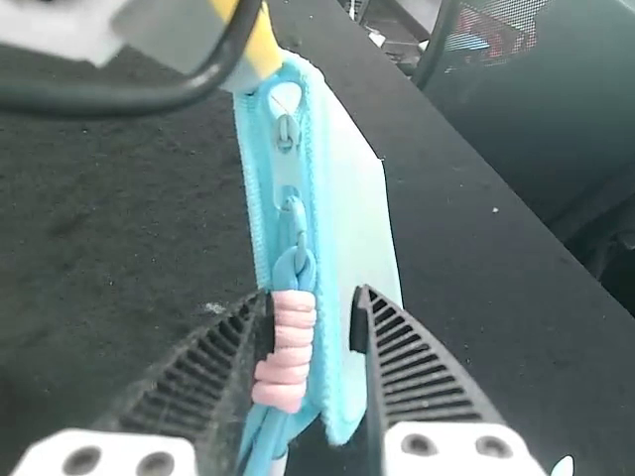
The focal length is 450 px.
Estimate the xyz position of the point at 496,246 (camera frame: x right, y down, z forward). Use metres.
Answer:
(0.167, 0.012, 0.408)

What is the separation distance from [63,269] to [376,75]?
0.414 m

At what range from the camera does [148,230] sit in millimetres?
308

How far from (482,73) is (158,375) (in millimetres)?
706

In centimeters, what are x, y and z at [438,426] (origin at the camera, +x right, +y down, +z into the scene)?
(2.2, 3.5, 8.1)

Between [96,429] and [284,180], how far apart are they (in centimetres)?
8.1

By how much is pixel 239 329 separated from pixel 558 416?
29.3 centimetres

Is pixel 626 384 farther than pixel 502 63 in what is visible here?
No

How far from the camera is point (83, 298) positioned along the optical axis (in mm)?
264

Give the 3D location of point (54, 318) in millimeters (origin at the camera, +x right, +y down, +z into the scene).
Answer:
(-144, 48, 252)

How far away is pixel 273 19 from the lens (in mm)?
559

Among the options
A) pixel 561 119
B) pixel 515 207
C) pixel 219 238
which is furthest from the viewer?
pixel 561 119

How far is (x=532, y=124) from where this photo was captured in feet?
2.171

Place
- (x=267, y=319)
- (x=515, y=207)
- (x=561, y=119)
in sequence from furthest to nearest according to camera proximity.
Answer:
(x=561, y=119) → (x=515, y=207) → (x=267, y=319)

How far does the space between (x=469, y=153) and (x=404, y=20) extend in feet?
6.105

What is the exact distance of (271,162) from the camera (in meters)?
0.139

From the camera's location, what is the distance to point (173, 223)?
0.317 metres

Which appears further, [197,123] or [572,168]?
[572,168]

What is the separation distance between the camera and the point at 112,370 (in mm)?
244

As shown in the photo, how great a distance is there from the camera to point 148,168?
1.125 feet

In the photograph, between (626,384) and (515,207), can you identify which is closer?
(626,384)

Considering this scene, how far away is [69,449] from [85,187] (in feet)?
0.908

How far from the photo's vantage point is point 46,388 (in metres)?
0.229
